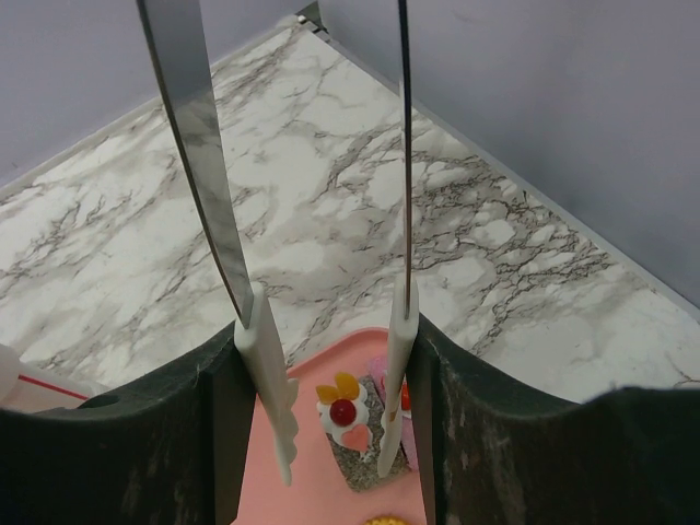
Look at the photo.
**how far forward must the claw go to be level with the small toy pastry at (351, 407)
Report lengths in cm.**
0.7 cm or so.

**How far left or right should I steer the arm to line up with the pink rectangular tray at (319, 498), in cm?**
Just about 1.4 cm to the left.

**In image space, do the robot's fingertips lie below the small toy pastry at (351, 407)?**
No.

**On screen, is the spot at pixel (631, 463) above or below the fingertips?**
In the image, the spot at pixel (631, 463) is below the fingertips.

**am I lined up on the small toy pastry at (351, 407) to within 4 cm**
No.

